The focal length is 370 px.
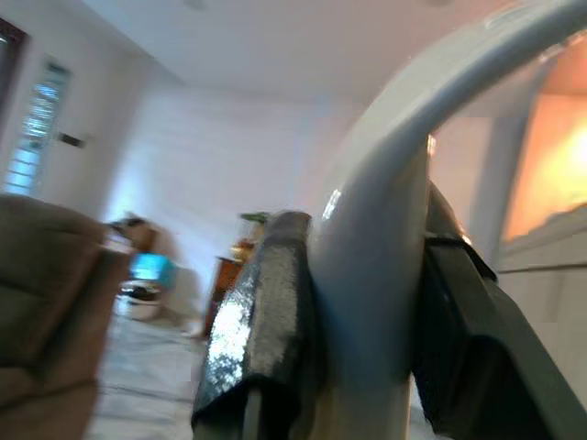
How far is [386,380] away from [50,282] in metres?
1.029

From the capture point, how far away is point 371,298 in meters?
0.067

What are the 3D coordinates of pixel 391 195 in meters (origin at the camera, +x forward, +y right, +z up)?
(0.061, 0.016, 0.003)

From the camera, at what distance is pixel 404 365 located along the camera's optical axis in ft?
0.238

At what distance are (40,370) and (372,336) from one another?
3.616 ft

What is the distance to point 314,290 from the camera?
0.224 ft

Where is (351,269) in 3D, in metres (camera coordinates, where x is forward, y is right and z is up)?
(0.065, 0.010, -0.009)

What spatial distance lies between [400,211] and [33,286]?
3.450 feet

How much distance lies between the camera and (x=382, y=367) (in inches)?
2.82

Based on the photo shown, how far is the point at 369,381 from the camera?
7.2cm

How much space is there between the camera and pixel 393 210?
62mm

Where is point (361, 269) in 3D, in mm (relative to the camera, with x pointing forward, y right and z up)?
(65, 12, -9)

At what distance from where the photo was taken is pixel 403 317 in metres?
0.069

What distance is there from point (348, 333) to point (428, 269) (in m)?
0.019

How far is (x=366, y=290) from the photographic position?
0.217 ft

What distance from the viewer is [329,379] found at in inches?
2.94

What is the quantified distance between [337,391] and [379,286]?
0.025 meters

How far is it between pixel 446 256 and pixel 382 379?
2.7cm
